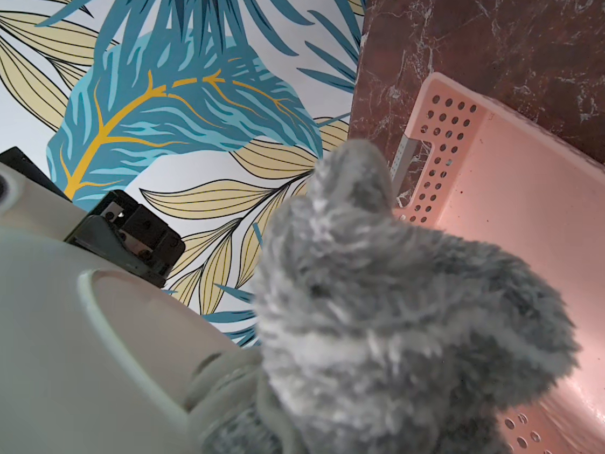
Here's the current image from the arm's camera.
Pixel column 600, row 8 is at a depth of 247 mm.
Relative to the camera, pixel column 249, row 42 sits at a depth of 651 mm.
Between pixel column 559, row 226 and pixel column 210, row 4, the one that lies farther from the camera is pixel column 210, row 4.
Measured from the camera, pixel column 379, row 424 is 60 mm away.
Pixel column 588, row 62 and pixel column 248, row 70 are 538 mm apart.
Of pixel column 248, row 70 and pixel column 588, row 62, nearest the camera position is pixel column 588, row 62.
